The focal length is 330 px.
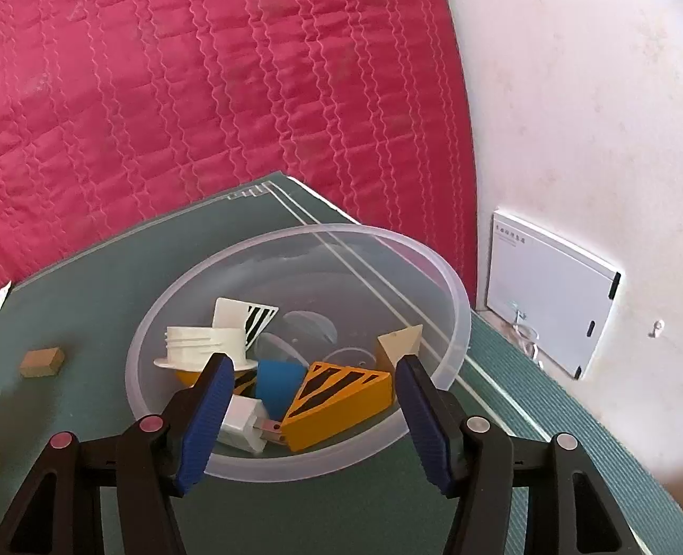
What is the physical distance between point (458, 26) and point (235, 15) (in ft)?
1.770

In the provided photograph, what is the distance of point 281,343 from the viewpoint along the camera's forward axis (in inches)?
8.48

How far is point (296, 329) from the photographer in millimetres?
234

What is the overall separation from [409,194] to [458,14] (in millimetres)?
507

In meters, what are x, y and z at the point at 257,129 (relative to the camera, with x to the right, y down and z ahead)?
(-0.155, -0.281, 0.556)

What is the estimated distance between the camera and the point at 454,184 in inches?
31.10

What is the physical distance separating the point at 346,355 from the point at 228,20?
0.605m

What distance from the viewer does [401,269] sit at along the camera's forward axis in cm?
26.6

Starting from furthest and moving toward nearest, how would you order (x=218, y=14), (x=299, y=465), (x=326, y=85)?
(x=326, y=85) → (x=218, y=14) → (x=299, y=465)

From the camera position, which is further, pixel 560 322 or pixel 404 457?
pixel 560 322

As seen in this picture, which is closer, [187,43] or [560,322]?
[187,43]

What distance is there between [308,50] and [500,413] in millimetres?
646

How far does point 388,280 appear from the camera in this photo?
26.9cm

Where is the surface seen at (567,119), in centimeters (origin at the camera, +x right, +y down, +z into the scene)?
(47.9, -32.0, 49.8)

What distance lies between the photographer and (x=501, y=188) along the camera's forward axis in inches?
30.31

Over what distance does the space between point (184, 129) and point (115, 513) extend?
1.912ft

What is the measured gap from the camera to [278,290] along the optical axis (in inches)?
10.85

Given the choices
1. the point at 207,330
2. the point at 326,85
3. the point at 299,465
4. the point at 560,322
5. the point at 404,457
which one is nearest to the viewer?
the point at 299,465

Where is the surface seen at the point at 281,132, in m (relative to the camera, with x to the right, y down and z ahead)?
(-0.111, -0.280, 0.577)

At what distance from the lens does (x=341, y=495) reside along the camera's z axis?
0.133 m

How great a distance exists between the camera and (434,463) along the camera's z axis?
0.069 metres

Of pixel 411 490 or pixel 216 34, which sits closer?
pixel 411 490

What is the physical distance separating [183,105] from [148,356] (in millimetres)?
490
